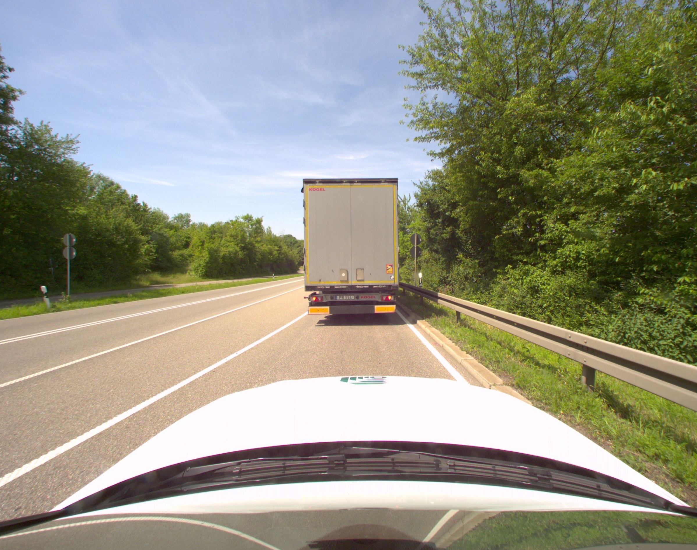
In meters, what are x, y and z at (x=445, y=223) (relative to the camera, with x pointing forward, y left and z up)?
(13.76, -4.83, 2.54)

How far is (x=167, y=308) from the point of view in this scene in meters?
12.3

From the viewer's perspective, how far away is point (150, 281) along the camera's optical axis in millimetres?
32068

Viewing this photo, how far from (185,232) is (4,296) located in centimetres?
5727

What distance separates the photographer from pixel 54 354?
5591 millimetres

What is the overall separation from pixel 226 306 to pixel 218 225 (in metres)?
70.7

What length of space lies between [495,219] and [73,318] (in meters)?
15.6

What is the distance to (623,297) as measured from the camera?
16.5 ft

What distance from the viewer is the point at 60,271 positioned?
65.6 feet

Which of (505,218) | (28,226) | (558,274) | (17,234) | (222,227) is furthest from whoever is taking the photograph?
(222,227)

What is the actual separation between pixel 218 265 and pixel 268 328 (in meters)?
41.8

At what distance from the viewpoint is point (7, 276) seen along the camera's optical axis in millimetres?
18514

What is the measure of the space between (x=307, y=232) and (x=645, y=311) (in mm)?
6930

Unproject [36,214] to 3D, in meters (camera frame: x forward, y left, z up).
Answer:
(18.17, 19.19, 3.69)

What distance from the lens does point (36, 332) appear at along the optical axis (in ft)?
25.4

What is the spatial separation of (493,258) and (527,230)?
3622 millimetres

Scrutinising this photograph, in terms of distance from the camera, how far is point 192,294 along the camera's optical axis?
19709mm

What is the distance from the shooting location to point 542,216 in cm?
742

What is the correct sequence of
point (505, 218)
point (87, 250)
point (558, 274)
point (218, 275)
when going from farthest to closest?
point (218, 275), point (87, 250), point (505, 218), point (558, 274)

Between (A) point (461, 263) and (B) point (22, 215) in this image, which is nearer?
(A) point (461, 263)

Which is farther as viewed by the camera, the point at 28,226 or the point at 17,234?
the point at 17,234

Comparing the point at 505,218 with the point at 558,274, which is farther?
the point at 505,218

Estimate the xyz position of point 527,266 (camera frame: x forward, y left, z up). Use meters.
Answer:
(9.29, -6.04, 0.30)
